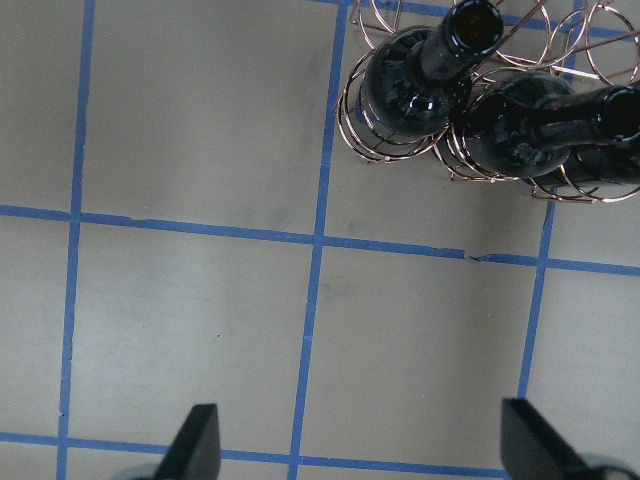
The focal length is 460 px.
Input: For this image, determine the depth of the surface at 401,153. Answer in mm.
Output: I'd estimate 428 mm.
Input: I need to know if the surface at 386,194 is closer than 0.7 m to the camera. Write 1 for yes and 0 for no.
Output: 1
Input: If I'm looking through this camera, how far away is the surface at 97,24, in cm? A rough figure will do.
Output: Roughly 44 cm.
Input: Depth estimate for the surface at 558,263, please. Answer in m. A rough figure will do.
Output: The surface at 558,263 sits about 0.49 m away.
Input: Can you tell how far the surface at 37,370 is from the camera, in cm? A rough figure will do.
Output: The camera is 47 cm from the surface at 37,370.
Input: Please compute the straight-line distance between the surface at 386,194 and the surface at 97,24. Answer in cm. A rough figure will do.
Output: ~33 cm
